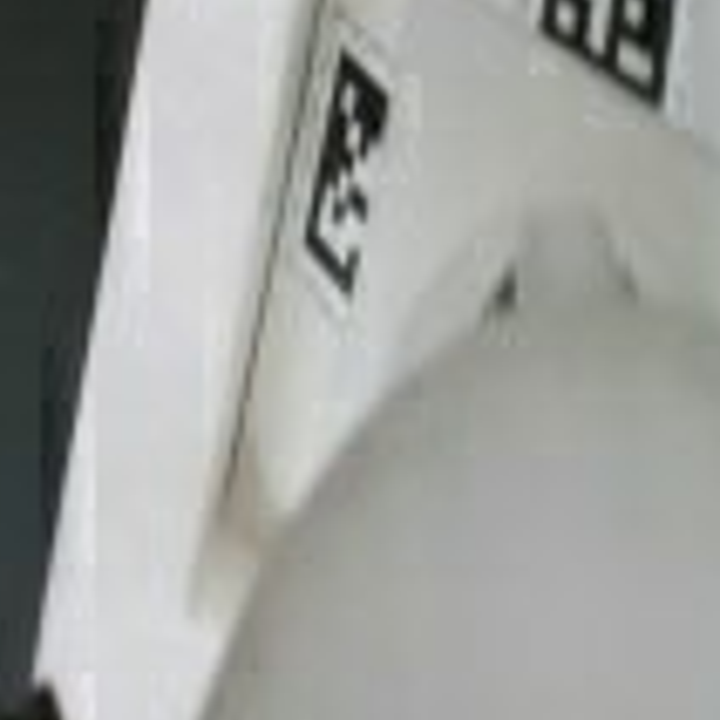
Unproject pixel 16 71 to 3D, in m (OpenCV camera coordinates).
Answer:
(-0.059, -0.029, 0.194)

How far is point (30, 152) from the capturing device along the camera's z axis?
7.73 inches

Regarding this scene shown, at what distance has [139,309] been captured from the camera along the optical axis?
0.168 m

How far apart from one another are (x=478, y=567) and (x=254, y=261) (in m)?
0.106

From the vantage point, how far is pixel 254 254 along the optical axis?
0.540 feet

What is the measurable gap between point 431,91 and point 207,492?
0.066m

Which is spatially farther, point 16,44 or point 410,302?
point 16,44

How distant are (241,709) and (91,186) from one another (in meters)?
0.140

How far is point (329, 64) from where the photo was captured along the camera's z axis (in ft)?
0.572

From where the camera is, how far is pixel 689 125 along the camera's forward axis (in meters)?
0.160

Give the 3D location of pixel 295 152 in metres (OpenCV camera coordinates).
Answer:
(-0.011, -0.019, 0.178)

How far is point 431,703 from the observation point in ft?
0.200

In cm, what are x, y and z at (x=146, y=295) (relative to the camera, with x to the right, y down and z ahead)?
(-3.2, -0.6, 16.7)

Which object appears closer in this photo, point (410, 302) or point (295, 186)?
point (410, 302)

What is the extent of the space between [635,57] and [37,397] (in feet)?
0.372

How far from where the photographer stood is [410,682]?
62 millimetres

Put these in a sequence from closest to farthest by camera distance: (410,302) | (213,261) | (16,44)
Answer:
(410,302) → (213,261) → (16,44)

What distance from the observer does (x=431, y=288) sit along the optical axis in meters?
0.125

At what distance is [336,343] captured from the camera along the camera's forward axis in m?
0.181

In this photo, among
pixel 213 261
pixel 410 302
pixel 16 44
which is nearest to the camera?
pixel 410 302

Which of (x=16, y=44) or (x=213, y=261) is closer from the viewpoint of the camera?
(x=213, y=261)
